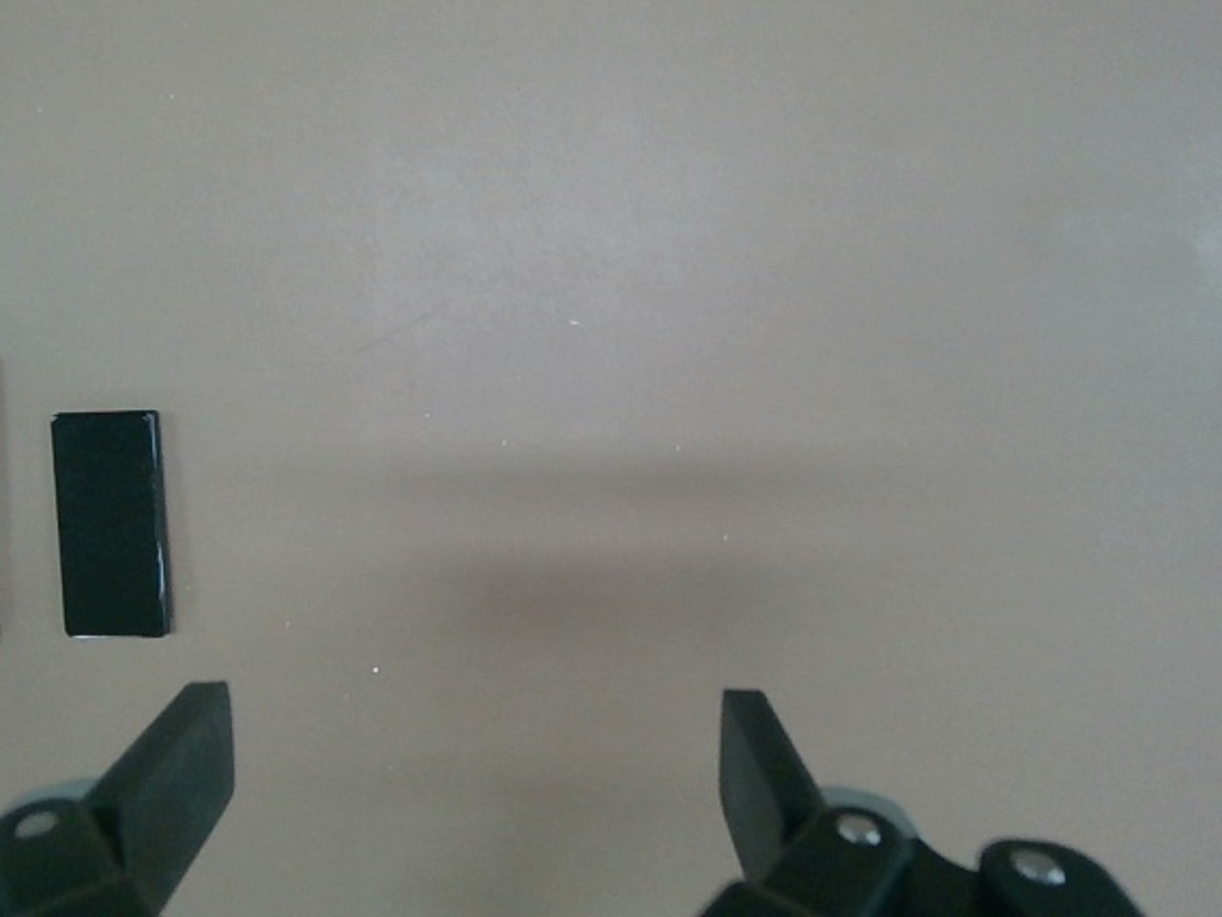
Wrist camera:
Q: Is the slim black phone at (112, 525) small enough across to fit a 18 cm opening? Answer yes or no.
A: yes
